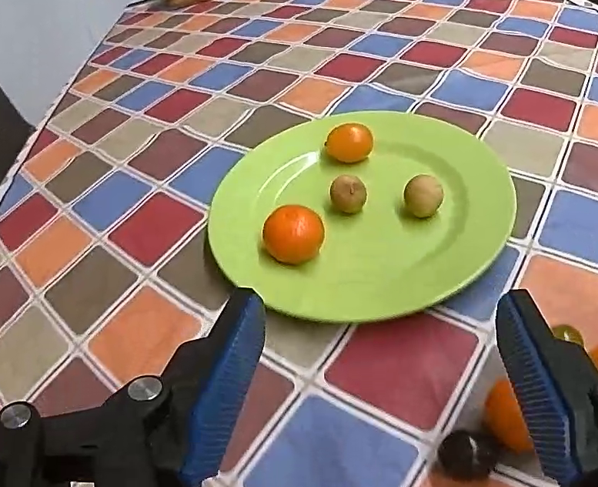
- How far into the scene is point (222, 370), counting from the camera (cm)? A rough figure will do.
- 10 cm
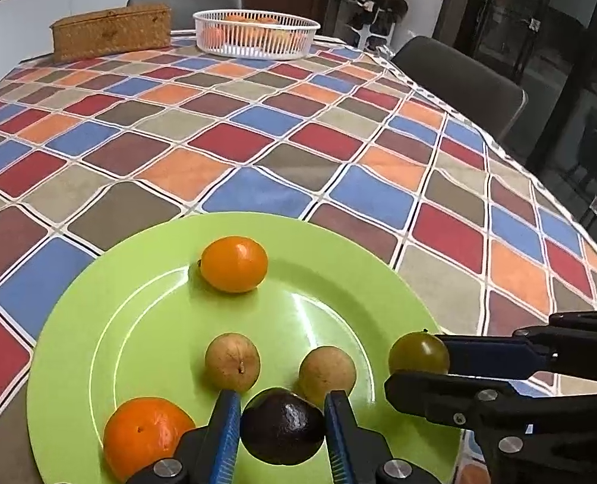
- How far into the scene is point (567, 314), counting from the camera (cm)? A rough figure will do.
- 14 cm
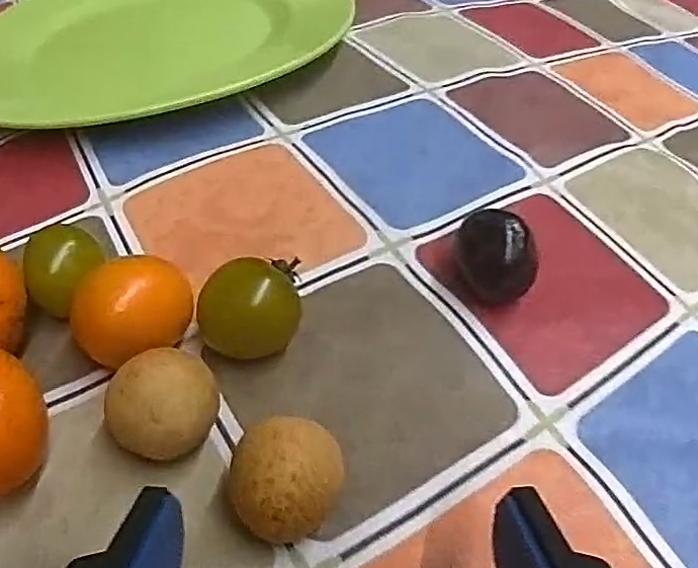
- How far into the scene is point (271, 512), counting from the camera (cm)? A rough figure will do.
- 12 cm
